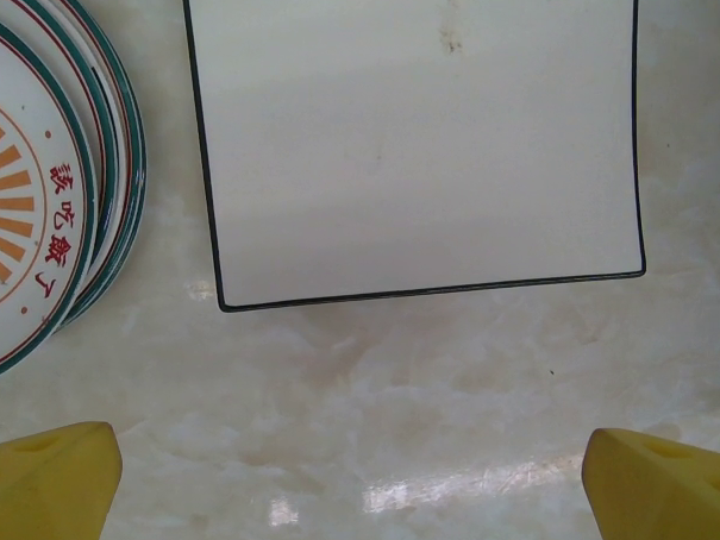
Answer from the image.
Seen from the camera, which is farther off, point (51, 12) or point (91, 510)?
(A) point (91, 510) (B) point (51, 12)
B
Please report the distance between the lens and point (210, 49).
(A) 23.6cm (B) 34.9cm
A
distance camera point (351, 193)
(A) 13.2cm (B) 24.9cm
B
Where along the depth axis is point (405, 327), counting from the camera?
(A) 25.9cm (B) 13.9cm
A
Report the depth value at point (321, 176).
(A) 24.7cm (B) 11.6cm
A
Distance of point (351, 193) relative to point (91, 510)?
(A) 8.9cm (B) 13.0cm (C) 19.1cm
C
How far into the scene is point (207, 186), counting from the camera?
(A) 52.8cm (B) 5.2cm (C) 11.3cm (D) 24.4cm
D
